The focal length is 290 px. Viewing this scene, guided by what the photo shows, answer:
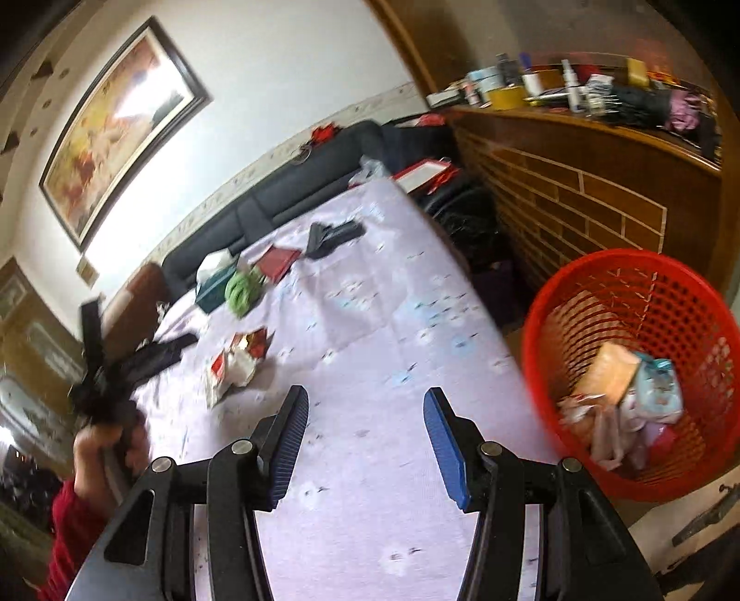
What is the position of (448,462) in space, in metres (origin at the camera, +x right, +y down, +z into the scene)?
(0.027, 0.046, 0.081)

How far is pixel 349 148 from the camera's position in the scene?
4.388 ft

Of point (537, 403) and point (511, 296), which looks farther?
point (511, 296)

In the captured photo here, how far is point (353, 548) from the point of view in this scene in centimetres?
16.1

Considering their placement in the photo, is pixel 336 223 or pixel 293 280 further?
pixel 336 223

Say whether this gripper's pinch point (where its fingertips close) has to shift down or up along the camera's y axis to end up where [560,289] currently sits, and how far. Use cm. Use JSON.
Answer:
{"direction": "up", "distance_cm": 6.1}

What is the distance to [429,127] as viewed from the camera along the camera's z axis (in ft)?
3.365

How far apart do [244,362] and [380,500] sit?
24.4 centimetres

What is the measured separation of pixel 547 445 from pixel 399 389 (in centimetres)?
13.6

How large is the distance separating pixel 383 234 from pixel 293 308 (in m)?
0.188

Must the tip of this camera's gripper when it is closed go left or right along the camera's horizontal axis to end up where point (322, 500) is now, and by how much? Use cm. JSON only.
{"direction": "left", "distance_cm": 3.6}

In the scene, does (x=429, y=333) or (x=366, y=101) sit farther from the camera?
(x=366, y=101)

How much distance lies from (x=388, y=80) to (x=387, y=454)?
6.085 feet

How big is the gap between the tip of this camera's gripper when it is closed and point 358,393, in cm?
14.0

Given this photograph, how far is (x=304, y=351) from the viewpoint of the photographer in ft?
1.148

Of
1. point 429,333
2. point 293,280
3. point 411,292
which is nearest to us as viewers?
point 429,333

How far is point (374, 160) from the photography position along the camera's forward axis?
4.074 feet

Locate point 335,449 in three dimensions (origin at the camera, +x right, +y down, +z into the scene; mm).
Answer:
(-26, 115, 234)

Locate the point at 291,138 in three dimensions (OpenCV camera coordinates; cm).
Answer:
(-45.1, -110.8, 144.5)

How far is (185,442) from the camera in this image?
13.15 inches

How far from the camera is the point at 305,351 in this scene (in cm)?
34.9

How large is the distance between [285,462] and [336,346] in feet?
0.806

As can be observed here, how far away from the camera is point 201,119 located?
4.111ft

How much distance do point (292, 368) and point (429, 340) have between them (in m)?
0.172

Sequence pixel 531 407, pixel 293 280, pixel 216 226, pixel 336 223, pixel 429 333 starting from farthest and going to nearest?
pixel 216 226 → pixel 336 223 → pixel 293 280 → pixel 429 333 → pixel 531 407

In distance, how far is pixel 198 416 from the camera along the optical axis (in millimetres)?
363

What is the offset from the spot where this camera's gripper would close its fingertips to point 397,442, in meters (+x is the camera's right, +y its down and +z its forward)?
(0.025, 0.062, 0.082)
